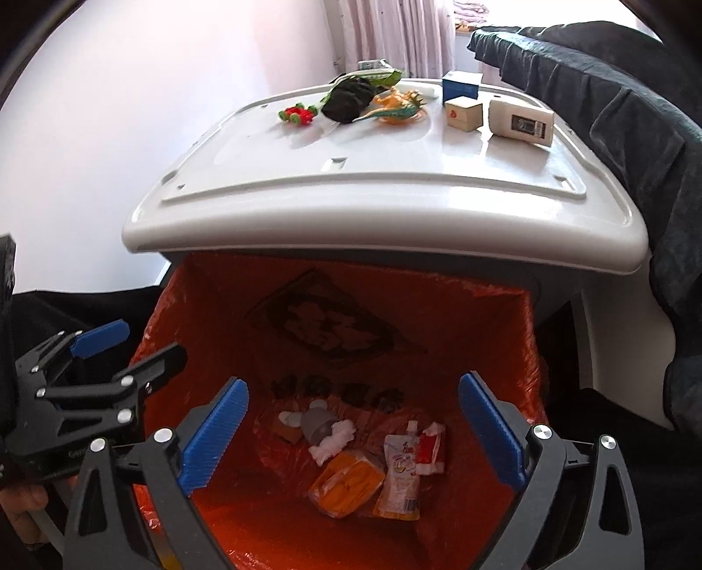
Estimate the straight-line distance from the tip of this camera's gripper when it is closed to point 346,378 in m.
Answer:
0.309

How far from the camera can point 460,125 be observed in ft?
0.824

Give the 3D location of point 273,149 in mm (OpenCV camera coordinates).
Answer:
(-100, -191, 284)

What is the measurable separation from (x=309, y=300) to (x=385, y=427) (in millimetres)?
266

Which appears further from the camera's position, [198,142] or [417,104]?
[198,142]

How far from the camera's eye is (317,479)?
0.364 metres

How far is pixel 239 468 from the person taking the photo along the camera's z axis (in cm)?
36.2

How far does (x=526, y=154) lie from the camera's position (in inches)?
8.32

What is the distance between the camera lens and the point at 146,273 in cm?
54.8

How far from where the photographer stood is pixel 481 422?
8.6cm

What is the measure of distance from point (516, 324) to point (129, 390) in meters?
0.251

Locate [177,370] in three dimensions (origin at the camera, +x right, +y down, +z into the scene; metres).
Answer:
(-0.105, 0.040, 0.132)

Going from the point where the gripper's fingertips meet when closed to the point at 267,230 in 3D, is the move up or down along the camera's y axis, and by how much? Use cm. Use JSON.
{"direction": "up", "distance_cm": 9.4}

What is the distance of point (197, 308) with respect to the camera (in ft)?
0.947

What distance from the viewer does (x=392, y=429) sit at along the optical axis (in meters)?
0.409

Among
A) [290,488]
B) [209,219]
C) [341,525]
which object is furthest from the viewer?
[290,488]

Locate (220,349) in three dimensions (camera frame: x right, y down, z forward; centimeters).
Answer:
(-18.3, 6.2, 33.5)

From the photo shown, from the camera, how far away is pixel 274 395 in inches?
17.51

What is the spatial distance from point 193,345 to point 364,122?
354mm

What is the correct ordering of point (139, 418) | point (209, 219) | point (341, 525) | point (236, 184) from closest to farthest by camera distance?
point (139, 418), point (209, 219), point (236, 184), point (341, 525)

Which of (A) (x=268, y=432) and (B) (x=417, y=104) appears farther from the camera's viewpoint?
(A) (x=268, y=432)

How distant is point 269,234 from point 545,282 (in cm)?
24.7

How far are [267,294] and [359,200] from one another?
0.160 m

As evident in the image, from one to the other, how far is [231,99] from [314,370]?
942 millimetres

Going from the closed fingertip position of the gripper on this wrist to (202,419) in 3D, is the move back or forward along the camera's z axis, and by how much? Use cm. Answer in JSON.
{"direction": "back", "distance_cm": 5.5}

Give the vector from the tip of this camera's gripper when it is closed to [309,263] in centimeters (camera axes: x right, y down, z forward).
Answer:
(-4.0, -7.3, 10.6)

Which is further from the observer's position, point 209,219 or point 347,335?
point 347,335
